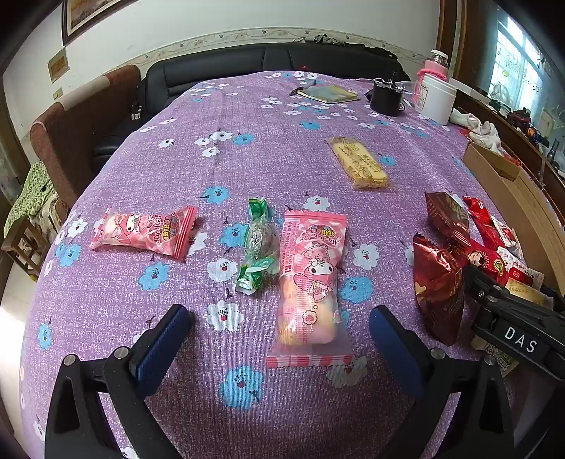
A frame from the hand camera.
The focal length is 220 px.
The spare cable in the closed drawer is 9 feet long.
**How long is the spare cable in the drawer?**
9 feet

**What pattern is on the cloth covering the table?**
It has white and blue flowers scattered over it.

**Which is farther out, the spot at pixel (191,333) or the purple flowered tablecloth at (177,170)?**
the purple flowered tablecloth at (177,170)

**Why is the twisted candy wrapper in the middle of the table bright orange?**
It isn't orange; the twisted wrapper is green.

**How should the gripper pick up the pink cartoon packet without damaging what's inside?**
Grip its sides gently, without squeezing hard.

